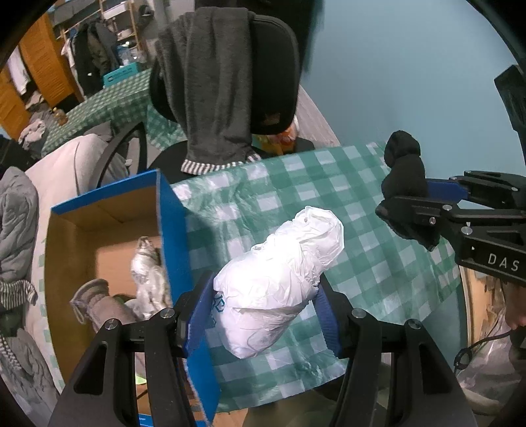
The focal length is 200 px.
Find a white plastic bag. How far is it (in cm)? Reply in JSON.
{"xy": [265, 286], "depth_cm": 8.4}
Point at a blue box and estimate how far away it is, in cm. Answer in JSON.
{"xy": [130, 71], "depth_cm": 108.5}
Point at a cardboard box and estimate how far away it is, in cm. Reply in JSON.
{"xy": [94, 232], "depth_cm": 27.7}
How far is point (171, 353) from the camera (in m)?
0.052
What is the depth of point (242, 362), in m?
0.234
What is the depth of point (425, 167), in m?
0.372
